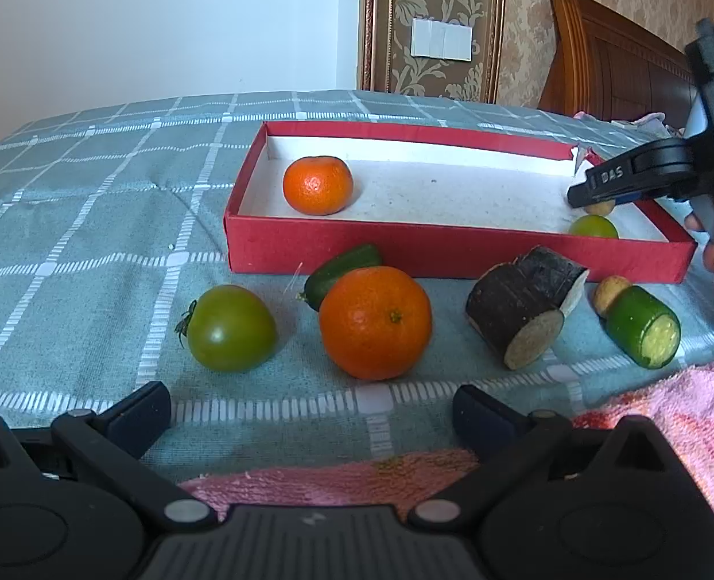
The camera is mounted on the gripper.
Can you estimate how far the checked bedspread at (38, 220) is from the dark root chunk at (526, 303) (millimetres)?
321
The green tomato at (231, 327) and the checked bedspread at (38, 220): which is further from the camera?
checked bedspread
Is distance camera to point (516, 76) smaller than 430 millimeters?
nope
